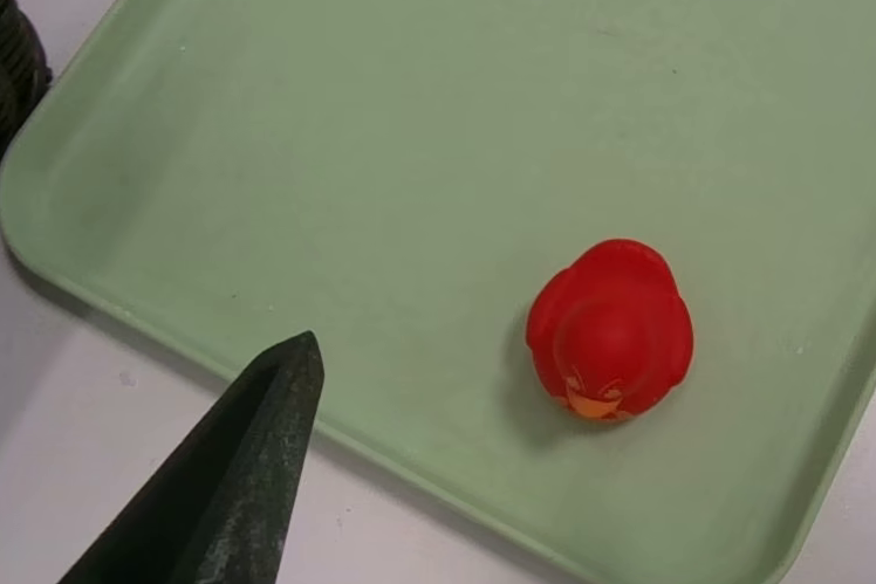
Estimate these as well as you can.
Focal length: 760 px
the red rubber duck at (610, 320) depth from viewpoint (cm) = 18.8
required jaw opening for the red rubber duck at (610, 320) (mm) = 44
